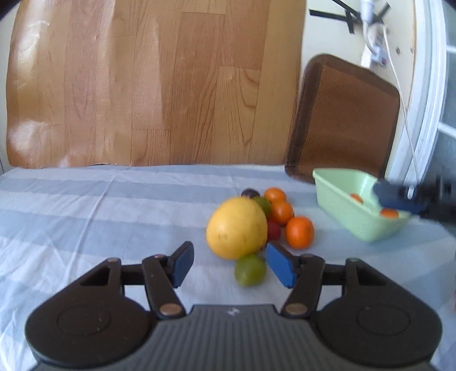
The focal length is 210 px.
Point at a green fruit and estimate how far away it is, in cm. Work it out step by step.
Location: (250, 270)
Opposite edges: (247, 255), (253, 286)
Apparent size = sqrt((253 - 247)**2 + (286 - 255)**2) = 32 px
True size ~ 2.8 cm
Depth = focal length * true size / apparent size = 210 * 2.8 / 32 = 18.4 cm
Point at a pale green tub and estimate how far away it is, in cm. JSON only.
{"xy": [356, 205], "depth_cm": 24.8}
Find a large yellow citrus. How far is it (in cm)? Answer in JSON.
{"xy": [236, 227], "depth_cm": 18.0}
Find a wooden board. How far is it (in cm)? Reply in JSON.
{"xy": [148, 86], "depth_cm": 36.7}
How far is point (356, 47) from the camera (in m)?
0.38
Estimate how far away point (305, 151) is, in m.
0.49
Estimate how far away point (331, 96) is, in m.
0.42
